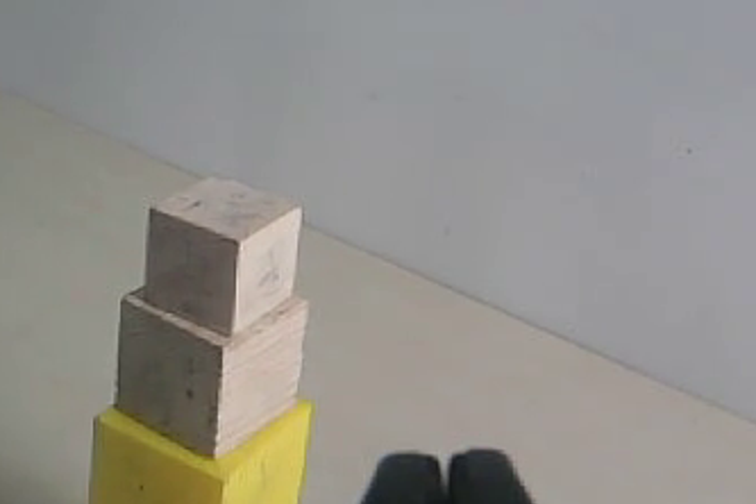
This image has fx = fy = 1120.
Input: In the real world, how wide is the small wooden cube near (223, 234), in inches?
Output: 2.2 inches
